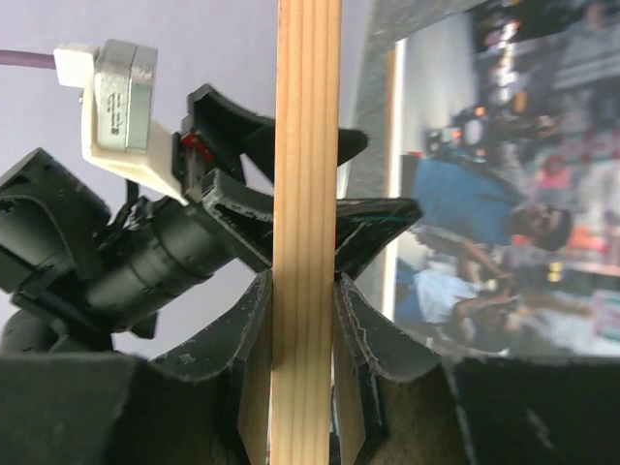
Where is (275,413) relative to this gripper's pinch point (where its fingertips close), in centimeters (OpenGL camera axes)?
(-0.9, -4.1, 1.6)

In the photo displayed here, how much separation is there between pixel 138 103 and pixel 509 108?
1.121ft

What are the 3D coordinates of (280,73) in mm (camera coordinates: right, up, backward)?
(-9, 49, -128)

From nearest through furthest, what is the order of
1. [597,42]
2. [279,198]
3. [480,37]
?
[279,198], [597,42], [480,37]

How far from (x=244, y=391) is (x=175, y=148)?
180mm

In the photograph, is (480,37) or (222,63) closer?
(480,37)

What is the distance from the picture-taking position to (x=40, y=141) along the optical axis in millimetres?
498

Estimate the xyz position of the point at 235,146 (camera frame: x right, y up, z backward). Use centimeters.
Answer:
(-5.1, 5.9, -28.9)

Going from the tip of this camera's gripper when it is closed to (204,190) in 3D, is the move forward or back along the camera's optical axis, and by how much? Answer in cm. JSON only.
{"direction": "forward", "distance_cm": 3.3}

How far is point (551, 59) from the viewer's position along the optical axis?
36.0cm

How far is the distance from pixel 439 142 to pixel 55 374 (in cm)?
47.9

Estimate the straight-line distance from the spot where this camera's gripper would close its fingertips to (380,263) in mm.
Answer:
419

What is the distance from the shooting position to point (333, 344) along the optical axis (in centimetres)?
13.3

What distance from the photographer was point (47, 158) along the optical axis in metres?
0.227

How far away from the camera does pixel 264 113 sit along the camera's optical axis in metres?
0.622

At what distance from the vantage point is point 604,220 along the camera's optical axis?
0.325 metres

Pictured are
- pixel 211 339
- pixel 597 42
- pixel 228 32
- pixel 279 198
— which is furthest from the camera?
pixel 228 32

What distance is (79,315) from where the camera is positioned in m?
0.252

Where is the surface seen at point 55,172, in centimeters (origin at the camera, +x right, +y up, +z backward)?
(-13.9, 3.3, -22.7)

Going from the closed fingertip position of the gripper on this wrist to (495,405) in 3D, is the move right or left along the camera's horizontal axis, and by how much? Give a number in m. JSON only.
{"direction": "right", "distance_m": 0.016}

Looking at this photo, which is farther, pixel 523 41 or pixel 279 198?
pixel 523 41

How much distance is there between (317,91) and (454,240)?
1.179 ft

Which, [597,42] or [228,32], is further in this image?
[228,32]

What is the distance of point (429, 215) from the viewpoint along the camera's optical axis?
481mm

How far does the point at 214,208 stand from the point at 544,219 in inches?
12.14

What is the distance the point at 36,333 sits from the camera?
249mm

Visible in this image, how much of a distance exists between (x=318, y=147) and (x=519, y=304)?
0.332 m
